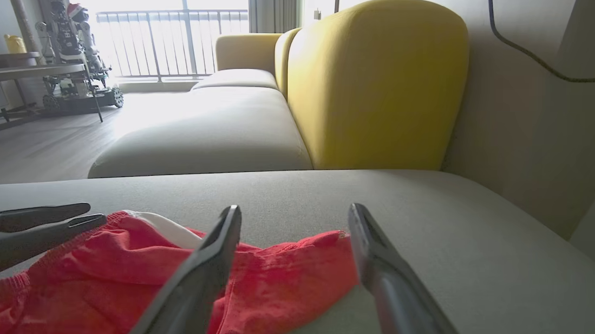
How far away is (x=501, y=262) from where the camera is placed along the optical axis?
0.965 feet

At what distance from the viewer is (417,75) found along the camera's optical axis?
0.525 meters

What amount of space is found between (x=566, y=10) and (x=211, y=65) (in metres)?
3.512

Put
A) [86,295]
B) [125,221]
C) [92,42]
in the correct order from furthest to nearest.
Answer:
[92,42] → [125,221] → [86,295]

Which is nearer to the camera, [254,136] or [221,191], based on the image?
[221,191]

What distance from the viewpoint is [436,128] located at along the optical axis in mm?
572

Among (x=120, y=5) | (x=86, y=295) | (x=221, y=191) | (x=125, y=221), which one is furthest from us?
(x=120, y=5)

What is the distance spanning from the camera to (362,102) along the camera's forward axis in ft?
1.822

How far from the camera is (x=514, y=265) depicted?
289 mm

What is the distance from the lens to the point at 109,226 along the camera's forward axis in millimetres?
239

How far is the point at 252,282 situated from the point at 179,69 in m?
3.691

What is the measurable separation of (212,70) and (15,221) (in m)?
3.540

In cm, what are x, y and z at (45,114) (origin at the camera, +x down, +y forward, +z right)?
(-47.3, 229.2, -227.5)

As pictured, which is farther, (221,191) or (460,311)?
(221,191)

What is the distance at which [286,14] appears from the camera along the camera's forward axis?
310.0 cm

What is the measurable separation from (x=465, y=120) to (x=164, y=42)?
3589mm

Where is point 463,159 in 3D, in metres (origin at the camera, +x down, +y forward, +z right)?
(-0.016, 0.566, 0.344)

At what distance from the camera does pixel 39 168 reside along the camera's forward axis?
1.349 m

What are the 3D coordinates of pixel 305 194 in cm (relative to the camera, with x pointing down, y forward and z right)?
(4.2, 40.6, 1.2)

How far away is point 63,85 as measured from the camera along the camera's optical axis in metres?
2.309

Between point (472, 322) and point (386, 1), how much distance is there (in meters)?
0.526

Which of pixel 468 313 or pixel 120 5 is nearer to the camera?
pixel 468 313

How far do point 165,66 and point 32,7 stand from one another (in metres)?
1.353
